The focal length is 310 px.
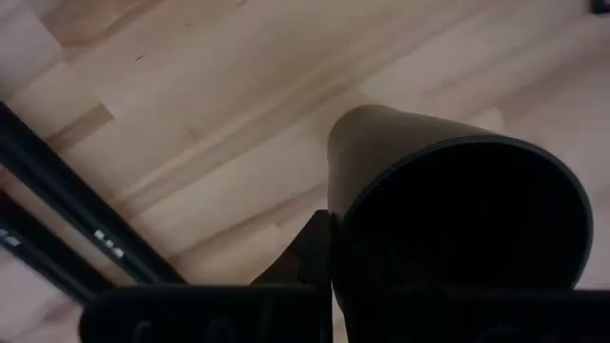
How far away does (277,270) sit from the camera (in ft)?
0.211

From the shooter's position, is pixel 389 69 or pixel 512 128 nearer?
pixel 389 69

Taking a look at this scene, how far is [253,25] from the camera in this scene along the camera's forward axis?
203 mm

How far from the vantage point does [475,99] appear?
0.791ft

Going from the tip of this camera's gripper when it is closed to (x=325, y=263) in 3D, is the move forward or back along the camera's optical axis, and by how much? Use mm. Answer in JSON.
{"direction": "back", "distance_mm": 41}

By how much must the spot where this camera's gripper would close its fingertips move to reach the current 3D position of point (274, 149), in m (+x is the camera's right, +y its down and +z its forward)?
(-0.035, -0.039, 0.130)

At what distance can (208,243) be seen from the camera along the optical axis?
0.896ft

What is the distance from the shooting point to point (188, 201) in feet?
0.831

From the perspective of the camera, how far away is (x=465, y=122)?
24.8 centimetres

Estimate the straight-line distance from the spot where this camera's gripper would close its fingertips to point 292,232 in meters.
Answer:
0.171

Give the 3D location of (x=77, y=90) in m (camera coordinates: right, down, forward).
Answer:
(-0.158, -0.058, 0.210)

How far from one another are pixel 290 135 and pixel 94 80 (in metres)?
0.139

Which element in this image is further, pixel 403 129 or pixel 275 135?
pixel 275 135

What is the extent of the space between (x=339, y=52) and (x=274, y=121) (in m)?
0.067

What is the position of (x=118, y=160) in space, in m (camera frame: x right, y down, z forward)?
(-0.143, -0.011, 0.233)

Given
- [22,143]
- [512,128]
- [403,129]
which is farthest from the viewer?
[512,128]

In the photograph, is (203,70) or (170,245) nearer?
(203,70)

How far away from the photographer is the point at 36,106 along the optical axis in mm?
212

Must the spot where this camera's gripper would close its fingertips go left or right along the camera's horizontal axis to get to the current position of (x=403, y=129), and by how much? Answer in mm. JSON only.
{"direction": "right", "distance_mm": 28}

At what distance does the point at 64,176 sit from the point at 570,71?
1.290 feet

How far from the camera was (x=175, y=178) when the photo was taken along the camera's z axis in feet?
0.799

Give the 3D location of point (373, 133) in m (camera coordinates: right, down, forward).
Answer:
(0.031, -0.019, 0.143)

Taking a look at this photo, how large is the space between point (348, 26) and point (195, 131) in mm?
132

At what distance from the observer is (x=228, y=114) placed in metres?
0.225

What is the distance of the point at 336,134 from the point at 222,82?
3.53 inches

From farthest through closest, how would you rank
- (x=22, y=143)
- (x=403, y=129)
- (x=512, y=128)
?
(x=512, y=128)
(x=22, y=143)
(x=403, y=129)

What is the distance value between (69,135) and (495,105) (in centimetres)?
32.6
